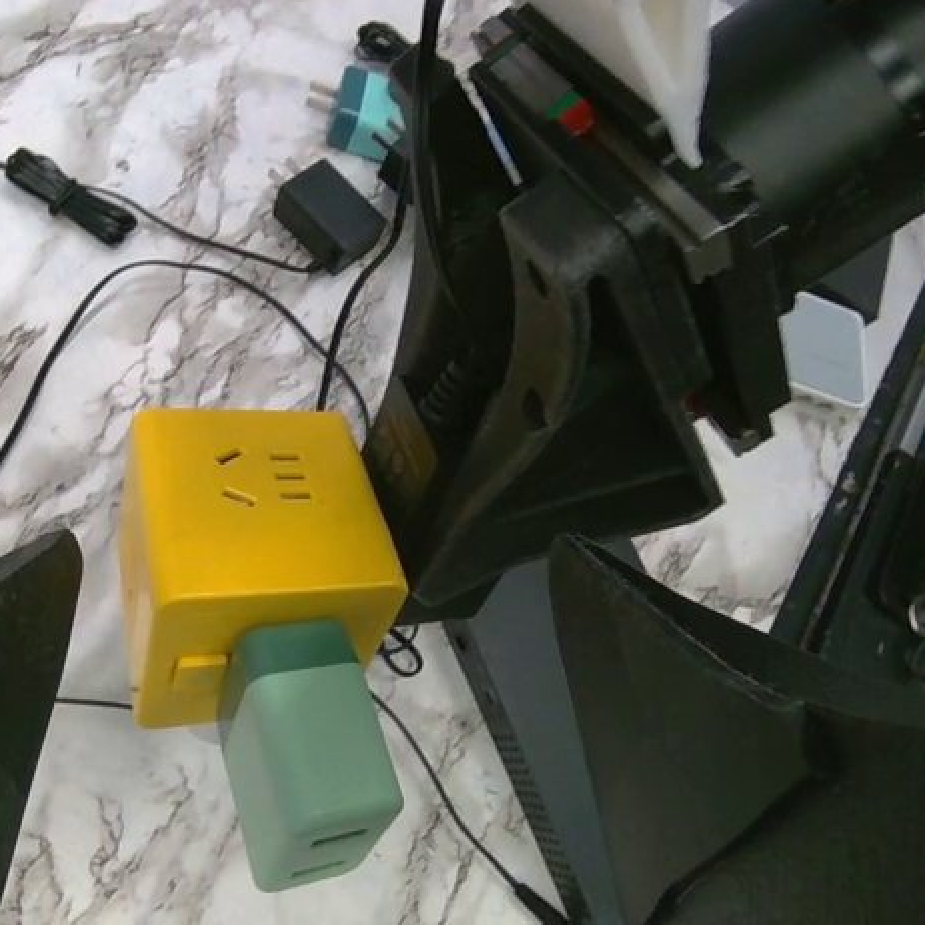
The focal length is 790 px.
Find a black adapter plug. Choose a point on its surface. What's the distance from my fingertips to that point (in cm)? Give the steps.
Where the fingertips would meet: pixel (313, 553), depth: about 14.9 cm
Black adapter plug: pixel (323, 209), depth: about 39.8 cm
Forward = object depth - fingertip depth = 39.8 - 14.9 = 24.9 cm
Right of the fingertips: about -0.6 cm
Down from the fingertips: about -14.3 cm
Total distance = sqrt(forward^2 + right^2 + down^2) = sqrt(24.9^2 + (-0.6)^2 + (-14.3)^2) = 28.7 cm
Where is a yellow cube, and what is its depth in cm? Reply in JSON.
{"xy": [255, 525], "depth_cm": 18.0}
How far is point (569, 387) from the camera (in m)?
0.141
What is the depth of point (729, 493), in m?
0.436
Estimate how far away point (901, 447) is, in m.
0.482
